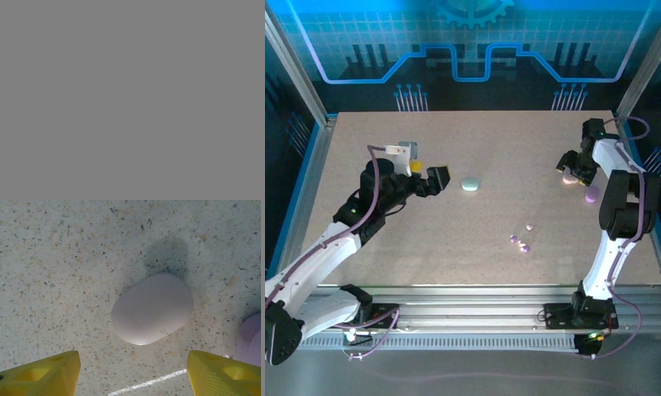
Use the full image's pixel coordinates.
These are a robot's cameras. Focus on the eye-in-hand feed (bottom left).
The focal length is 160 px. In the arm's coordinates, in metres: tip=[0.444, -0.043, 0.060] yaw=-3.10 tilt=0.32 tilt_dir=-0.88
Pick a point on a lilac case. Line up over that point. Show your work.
Lilac case: at (251, 341)
Going straight down, the gripper lands at: (138, 342)
Offset right in the image ~ 0.072 m
Offset up in the image ~ 0.005 m
Image right, in the arm's axes = (cos(yaw), sin(yaw)) = (cos(-3.10), sin(-3.10)) = (-0.999, -0.042)
Image up, in the arm's axes = (-sin(yaw), cos(yaw)) = (0.042, -0.999)
Move = offset right * image right + offset up * image up = 0.072 * (-0.999, -0.042) + 0.005 * (0.042, -0.999) = (-0.072, -0.008) m
New position = tip + move = (0.444, -0.043) + (-0.072, -0.008) = (0.372, -0.051) m
Length of the move = sqrt((-0.072)**2 + (-0.008)**2) = 0.072 m
Lined up already (within 0.02 m)? 0.072 >= 0.02, so no
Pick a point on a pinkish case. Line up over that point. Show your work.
Pinkish case: at (153, 308)
Going straight down, the gripper lands at: (138, 342)
Offset right in the image ~ 0.009 m
Offset up in the image ~ 0.026 m
Image right, in the arm's axes = (cos(yaw), sin(yaw)) = (cos(-3.10), sin(-3.10)) = (-0.999, -0.042)
Image up, in the arm's axes = (-sin(yaw), cos(yaw)) = (0.042, -0.999)
Move = offset right * image right + offset up * image up = 0.009 * (-0.999, -0.042) + 0.026 * (0.042, -0.999) = (-0.008, -0.026) m
New position = tip + move = (0.444, -0.043) + (-0.008, -0.026) = (0.436, -0.069) m
Length of the move = sqrt((-0.008)**2 + (-0.026)**2) = 0.027 m
Lined up already (within 0.02 m)? 0.027 >= 0.02, so no
